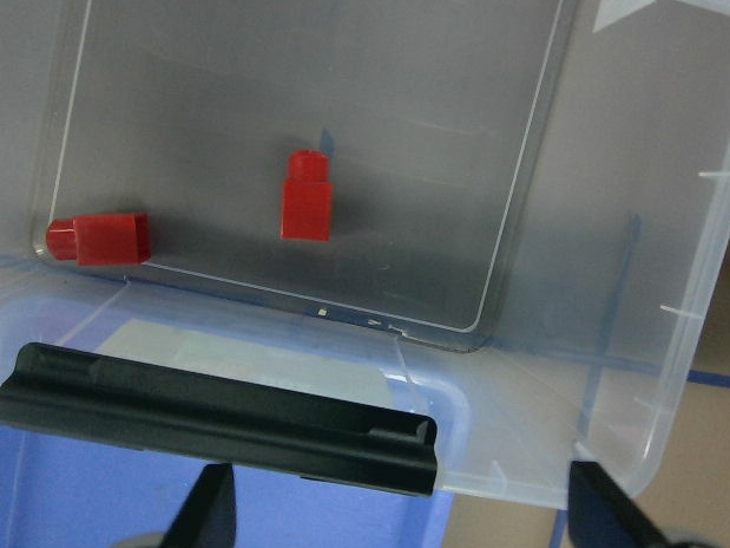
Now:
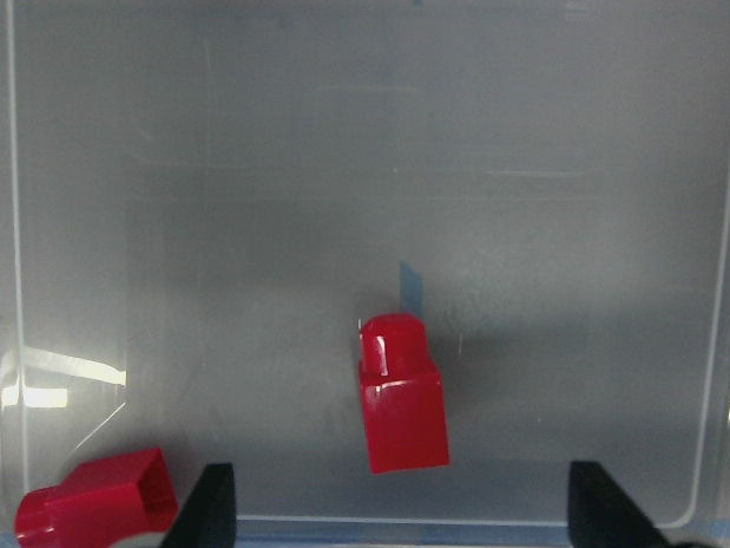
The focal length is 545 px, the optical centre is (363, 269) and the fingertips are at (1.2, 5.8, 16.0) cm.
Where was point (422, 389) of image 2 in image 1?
[319, 191]
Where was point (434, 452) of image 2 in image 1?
[320, 231]
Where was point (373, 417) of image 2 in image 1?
[287, 203]
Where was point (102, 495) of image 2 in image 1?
[112, 221]
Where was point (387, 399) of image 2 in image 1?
[296, 193]
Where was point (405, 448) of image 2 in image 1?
[303, 225]
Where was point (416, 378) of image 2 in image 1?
[317, 183]
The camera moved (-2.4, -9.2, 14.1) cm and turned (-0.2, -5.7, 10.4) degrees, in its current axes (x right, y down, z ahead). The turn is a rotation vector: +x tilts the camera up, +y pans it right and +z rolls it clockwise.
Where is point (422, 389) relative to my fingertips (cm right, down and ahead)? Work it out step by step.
Match in image 1: (319, 191)
Lens distortion: small
Corrected for the turn = (319, 191) rotated by (0.2, 5.7, -10.4) degrees = (360, 194)
Parallax in y = 194 - 389 = -195 px
Pixels from centre = 194 - 269 = -75 px
Depth = (focal length * move down - pixels from centre * move ahead) / parallax = (545 * (-9.2) - (-75) * 14.1) / (-195) = (-5014 - (-1057.5)) / (-195) = -3956.5 / (-195) = 20.3 cm
Right of the camera = (x - centre x) * depth / focal length = (422 - 363) * 20.3 / 545 = 2.2 cm
Down from the camera = (y - centre y) * depth / focal length = (389 - 269) * 20.3 / 545 = 4.5 cm
Offset = (right, down, depth) - fingertips = (2.2, 4.5, 20.3) - (1.2, 5.8, 16.0) = (1.0, -1.3, 4.3) cm
Between the fingers? no
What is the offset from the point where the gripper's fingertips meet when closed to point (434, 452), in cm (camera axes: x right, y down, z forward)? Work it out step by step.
Match in image 1: (320, 231)
Lens distortion: small
Corrected for the turn = (320, 231) rotated by (0.2, 5.7, -10.4) degrees = (368, 233)
Parallax in y = 233 - 452 = -219 px
Pixels from centre = 233 - 269 = -36 px
Depth = (focal length * move down - pixels from centre * move ahead) / parallax = (545 * (-9.2) - (-36) * 14.1) / (-219) = (-5014 - (-507.6)) / (-219) = -4506.4 / (-219) = 20.6 cm
Right of the camera = (x - centre x) * depth / focal length = (434 - 363) * 20.6 / 545 = 2.7 cm
Down from the camera = (y - centre y) * depth / focal length = (452 - 269) * 20.6 / 545 = 6.9 cm
Offset = (right, down, depth) - fingertips = (2.7, 6.9, 20.6) - (1.2, 5.8, 16.0) = (1.5, 1.1, 4.6) cm
Between the fingers? no
